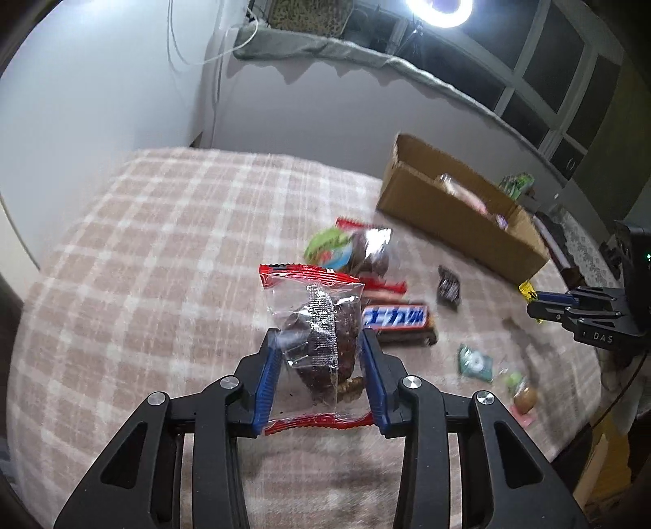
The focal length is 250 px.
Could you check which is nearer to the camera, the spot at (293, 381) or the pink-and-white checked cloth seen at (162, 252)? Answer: spot at (293, 381)
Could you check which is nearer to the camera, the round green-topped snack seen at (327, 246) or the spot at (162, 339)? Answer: spot at (162, 339)
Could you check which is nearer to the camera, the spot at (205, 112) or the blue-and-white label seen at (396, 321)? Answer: blue-and-white label seen at (396, 321)
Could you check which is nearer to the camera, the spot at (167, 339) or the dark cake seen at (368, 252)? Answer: spot at (167, 339)
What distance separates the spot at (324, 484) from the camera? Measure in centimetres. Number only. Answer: 10.3
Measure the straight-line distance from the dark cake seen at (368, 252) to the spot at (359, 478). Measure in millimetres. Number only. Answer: 159
